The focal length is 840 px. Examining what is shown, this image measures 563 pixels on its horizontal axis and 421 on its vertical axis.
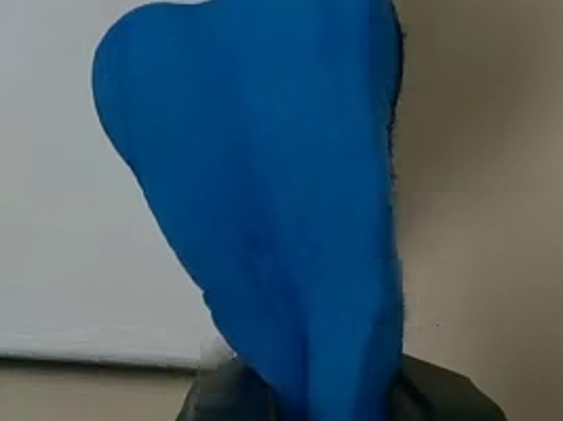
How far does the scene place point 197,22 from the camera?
97 mm

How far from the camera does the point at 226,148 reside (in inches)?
3.62

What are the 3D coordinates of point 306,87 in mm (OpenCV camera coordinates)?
(3, -13, 91)

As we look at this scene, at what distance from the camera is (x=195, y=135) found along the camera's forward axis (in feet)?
0.308

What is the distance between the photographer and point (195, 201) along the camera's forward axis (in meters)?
0.092

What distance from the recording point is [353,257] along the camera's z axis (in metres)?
0.084

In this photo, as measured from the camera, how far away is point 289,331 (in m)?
0.083

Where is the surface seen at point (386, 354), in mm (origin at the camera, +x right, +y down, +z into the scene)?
(10, 14, 81)

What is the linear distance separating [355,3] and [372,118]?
0.047 feet

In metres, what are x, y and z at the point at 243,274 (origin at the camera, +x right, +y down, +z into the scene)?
(-0.004, 0.007, 0.088)

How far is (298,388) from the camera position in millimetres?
81

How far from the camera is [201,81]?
95 mm

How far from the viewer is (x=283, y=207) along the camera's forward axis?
3.46 inches
